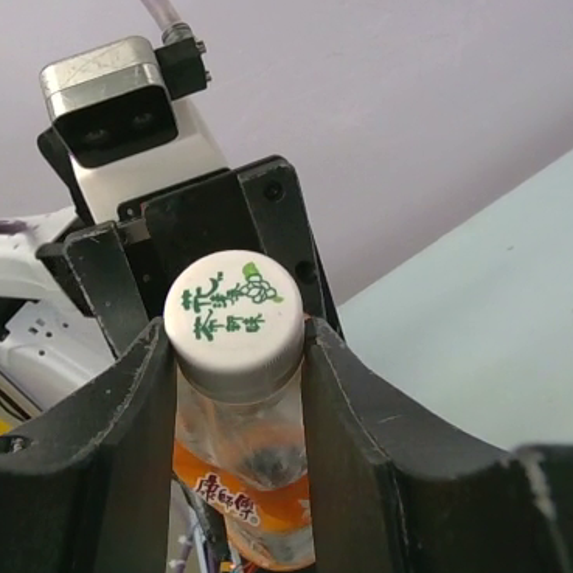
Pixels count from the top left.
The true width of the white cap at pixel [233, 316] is three centimetres.
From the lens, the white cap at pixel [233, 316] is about thirteen centimetres away.
